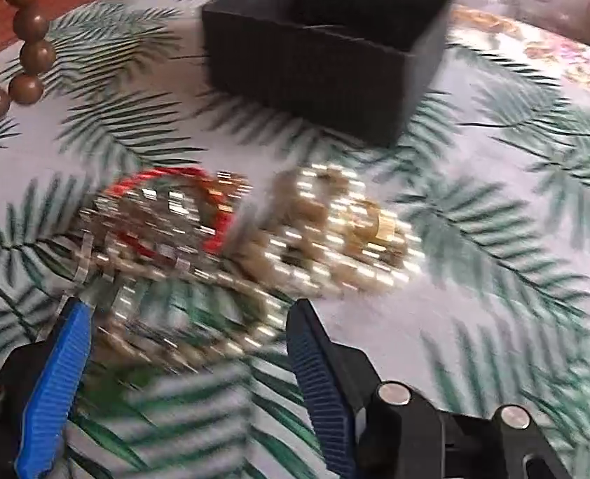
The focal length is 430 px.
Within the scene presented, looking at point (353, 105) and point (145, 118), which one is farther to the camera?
point (145, 118)

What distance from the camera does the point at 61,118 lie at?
24.3 centimetres

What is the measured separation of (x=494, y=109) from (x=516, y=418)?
23.9 cm

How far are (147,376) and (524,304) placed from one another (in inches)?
6.10

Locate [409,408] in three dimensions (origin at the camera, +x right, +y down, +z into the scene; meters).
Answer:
(0.024, 0.033, 0.078)

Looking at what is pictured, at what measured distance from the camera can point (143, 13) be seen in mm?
363

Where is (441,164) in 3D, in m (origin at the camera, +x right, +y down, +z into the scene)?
(0.080, -0.038, 0.221)

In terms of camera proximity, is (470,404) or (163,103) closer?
(470,404)

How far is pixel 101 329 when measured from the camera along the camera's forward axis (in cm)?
15.1

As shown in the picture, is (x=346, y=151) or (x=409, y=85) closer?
(x=409, y=85)

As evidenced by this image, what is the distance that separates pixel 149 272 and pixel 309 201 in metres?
0.077

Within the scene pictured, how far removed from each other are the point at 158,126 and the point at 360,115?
4.59 inches

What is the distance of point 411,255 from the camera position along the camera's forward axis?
17.7cm

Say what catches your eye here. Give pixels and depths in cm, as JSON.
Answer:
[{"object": "leaf-print bedspread", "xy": [507, 221], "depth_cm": 19.7}, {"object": "black box", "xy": [324, 51], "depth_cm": 20.2}]

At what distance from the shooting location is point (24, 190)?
200 millimetres

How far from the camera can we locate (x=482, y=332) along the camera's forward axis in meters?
0.159

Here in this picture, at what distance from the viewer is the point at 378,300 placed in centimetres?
16.8

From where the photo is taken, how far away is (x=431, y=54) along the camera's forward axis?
0.217m
